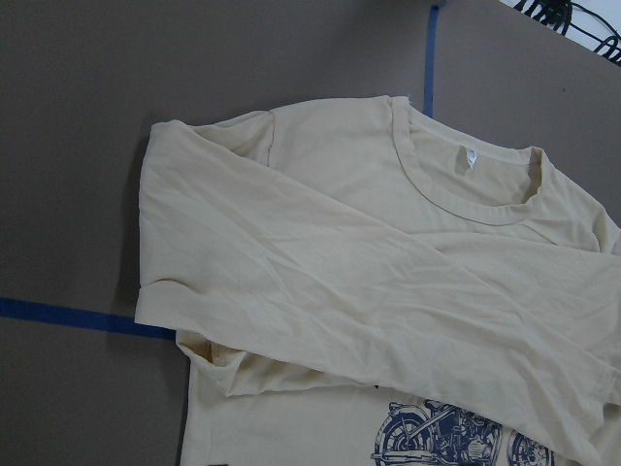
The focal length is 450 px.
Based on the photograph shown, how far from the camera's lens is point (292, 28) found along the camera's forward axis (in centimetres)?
37.1

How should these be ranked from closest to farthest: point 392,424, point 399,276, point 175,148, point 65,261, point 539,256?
point 65,261 < point 175,148 < point 392,424 < point 399,276 < point 539,256

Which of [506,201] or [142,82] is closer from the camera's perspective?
[142,82]

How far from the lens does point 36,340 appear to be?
245 millimetres

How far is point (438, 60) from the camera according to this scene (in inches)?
17.07

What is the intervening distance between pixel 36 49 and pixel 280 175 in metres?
0.174

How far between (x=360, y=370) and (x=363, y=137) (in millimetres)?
183

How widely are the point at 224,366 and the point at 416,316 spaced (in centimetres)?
15.1

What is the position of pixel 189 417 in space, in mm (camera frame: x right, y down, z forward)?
(-71, 107, 265)

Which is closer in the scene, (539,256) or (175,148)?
(175,148)

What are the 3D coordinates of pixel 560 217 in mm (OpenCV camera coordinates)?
(246, -17, 444)

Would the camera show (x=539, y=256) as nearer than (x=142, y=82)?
No

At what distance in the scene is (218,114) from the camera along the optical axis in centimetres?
32.6

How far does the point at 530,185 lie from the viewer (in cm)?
44.2

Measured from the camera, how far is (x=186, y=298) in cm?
27.3

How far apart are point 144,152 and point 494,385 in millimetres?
312

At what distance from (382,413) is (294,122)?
0.221m

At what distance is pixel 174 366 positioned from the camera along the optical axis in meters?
0.271

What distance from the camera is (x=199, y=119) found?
1.046ft

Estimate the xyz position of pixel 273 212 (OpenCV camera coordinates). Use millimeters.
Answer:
(-27, -17, 318)

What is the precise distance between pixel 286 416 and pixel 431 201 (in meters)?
0.210

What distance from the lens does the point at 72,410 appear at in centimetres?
24.4

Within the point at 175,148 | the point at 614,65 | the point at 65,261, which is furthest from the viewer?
the point at 614,65
